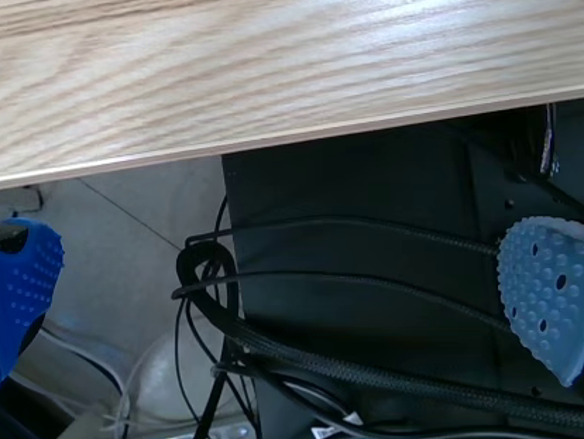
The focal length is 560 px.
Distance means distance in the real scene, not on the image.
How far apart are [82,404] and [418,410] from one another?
639 mm

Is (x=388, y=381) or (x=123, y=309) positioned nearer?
(x=388, y=381)

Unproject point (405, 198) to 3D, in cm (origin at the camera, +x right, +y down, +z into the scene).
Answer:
(7.3, -1.4, 36.8)

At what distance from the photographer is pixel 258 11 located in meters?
0.138

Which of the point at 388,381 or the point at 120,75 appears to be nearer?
the point at 120,75

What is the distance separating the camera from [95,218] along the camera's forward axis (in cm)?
83.5

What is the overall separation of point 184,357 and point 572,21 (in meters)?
0.780

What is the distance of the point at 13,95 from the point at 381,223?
0.870 ft

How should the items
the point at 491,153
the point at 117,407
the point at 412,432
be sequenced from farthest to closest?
the point at 117,407
the point at 491,153
the point at 412,432

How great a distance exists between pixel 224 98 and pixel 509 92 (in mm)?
70

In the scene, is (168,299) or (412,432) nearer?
(412,432)

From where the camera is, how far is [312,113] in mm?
138

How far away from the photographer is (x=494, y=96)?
0.461ft

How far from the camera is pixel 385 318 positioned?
0.372 metres

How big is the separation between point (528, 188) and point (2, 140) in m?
0.316

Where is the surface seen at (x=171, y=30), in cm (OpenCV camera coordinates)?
(-3.0, -4.8, 13.7)

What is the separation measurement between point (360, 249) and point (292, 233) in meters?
0.045

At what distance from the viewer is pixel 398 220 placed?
0.369m

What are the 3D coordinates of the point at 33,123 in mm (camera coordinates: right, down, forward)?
(-66, -25, 135)

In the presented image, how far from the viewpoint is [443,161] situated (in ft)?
1.205

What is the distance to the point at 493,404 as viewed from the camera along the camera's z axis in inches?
13.09

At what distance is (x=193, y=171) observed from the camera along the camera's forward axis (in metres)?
0.840

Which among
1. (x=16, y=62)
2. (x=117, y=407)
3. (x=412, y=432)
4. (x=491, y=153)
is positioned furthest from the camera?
(x=117, y=407)
